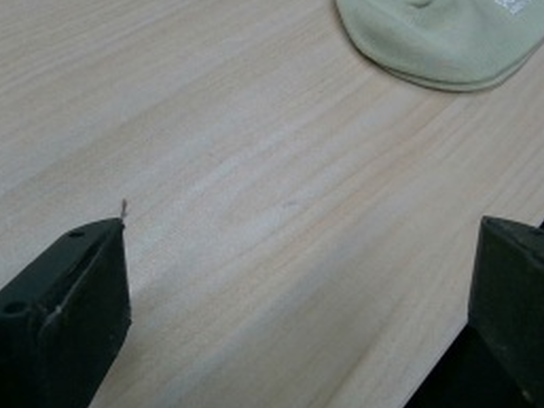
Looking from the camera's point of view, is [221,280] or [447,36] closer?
[221,280]

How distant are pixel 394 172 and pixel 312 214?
0.109 feet

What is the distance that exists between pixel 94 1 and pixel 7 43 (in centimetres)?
3.3

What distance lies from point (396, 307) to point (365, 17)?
113mm

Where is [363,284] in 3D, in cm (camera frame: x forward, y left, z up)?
(12.8, -2.5, -2.2)

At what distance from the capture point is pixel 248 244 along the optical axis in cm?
12.6

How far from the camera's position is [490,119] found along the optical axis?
16.8 centimetres

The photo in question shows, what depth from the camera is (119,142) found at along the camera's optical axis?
0.133 m

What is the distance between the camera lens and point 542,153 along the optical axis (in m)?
0.165

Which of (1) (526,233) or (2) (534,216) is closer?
(1) (526,233)

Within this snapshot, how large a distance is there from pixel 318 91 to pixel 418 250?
6.2cm

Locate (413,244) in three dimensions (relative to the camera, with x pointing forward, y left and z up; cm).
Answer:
(13.7, -4.2, -1.2)

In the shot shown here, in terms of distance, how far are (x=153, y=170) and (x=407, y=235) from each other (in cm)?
7.7

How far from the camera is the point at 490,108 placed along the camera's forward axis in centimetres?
17.0

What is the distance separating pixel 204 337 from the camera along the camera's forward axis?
4.43 inches

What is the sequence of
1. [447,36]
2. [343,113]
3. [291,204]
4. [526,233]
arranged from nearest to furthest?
1. [526,233]
2. [291,204]
3. [343,113]
4. [447,36]

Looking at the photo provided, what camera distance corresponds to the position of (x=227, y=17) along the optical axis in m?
0.165

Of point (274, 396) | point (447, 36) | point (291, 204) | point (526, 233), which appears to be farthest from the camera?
point (447, 36)

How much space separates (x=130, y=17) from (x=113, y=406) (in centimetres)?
12.3

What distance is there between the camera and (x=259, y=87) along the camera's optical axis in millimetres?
153

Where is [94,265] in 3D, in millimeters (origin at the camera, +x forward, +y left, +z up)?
(76, 30, -10)

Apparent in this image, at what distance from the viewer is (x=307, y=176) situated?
14.0cm

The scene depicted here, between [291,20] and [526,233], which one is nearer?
[526,233]
